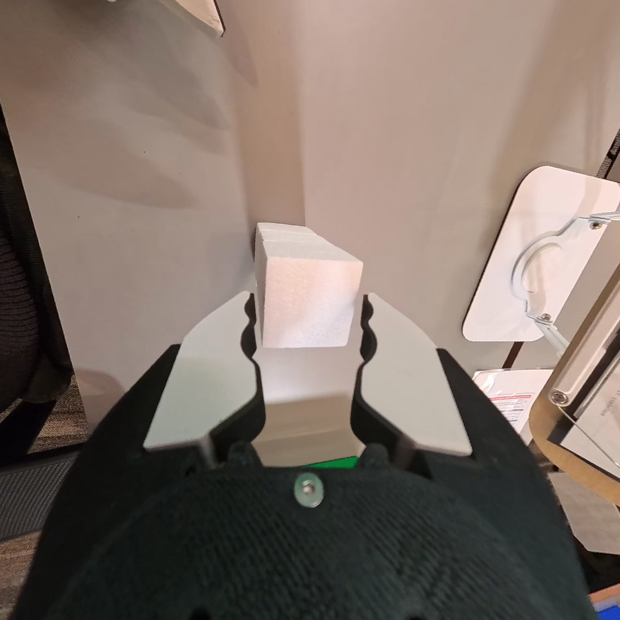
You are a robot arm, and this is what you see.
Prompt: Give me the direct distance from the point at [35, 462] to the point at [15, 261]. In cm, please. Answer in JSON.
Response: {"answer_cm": 18.7}

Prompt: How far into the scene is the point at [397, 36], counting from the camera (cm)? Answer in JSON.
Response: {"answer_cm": 21.7}

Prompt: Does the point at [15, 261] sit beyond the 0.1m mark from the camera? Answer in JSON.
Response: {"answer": true}

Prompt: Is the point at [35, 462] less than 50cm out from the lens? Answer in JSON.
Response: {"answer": true}

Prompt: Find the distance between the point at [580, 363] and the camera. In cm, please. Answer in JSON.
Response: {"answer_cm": 22.4}

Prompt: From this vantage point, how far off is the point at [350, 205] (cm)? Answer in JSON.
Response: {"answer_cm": 26.5}

